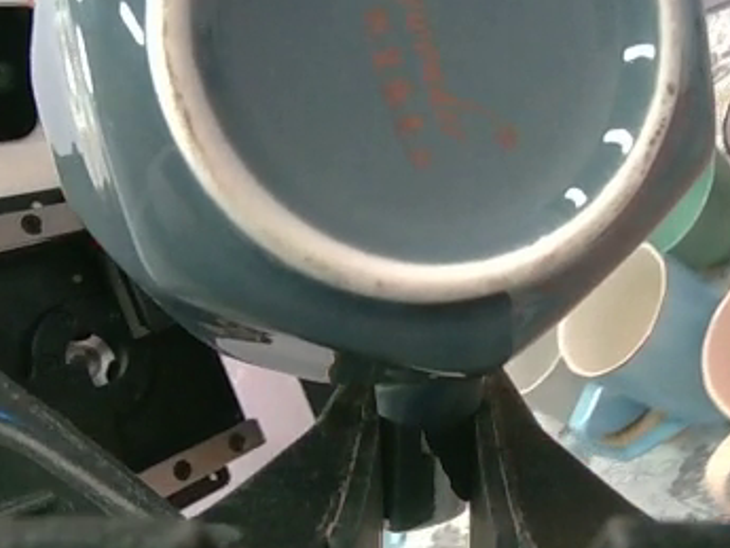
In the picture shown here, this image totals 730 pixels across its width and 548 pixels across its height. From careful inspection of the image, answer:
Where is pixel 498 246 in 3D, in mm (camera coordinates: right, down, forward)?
(12, -2, 73)

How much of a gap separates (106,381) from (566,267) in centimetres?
18.8

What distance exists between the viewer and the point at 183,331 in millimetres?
255

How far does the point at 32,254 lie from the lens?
0.234m

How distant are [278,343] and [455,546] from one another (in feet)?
2.052

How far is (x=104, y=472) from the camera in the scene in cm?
15.6

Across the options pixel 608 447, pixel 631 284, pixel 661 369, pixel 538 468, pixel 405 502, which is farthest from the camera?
pixel 608 447

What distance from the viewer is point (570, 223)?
2.86 inches

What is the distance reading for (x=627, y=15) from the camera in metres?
0.072

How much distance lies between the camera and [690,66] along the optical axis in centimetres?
7.2

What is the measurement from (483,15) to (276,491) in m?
0.052

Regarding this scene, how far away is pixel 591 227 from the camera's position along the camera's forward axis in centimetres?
7.2

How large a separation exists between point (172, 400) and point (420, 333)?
0.607ft

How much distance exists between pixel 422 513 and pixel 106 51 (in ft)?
0.256

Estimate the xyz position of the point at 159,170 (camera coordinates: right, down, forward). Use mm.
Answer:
(-17, -9, 71)

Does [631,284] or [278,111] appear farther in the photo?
[631,284]

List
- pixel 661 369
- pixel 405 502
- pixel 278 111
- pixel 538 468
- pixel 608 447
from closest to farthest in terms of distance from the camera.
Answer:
pixel 278 111, pixel 538 468, pixel 405 502, pixel 661 369, pixel 608 447

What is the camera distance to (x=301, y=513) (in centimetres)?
8.2

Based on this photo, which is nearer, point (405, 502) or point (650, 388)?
point (405, 502)

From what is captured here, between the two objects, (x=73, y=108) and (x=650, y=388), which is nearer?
(x=73, y=108)

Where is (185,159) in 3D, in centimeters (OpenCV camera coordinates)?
(-1.5, -0.9, 6.9)

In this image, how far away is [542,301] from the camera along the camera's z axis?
0.077m

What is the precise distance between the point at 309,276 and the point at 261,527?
25mm
